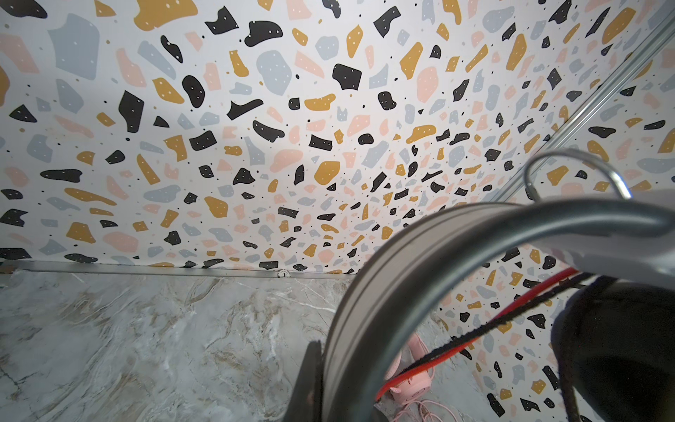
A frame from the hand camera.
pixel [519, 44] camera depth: 48.6 cm.
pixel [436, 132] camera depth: 56.5 cm.
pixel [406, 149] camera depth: 57.4 cm.
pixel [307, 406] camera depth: 6.8 cm.
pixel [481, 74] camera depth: 50.2 cm.
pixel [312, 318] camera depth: 64.4 cm.
